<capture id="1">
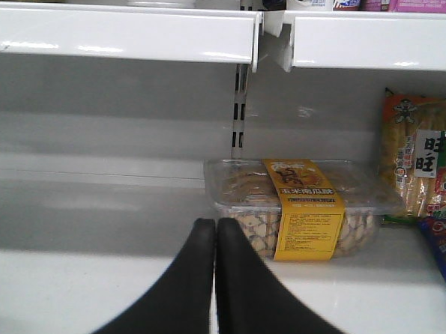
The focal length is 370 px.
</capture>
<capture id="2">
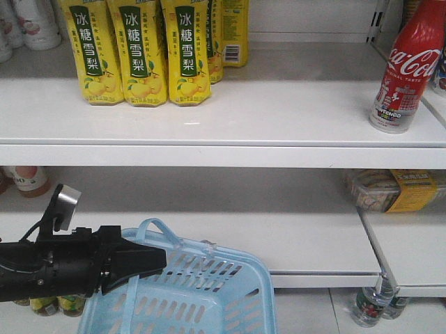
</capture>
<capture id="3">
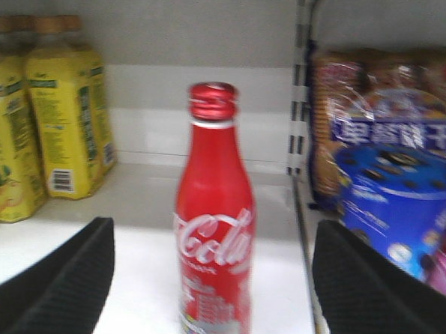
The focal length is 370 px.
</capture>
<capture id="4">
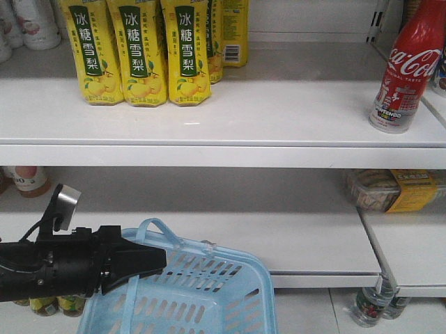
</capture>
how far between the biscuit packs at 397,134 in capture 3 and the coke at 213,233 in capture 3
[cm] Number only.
28.2
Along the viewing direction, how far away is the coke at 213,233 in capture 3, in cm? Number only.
22.3
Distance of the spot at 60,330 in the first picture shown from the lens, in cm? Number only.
37.3
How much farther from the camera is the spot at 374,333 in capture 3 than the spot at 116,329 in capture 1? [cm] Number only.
2.1
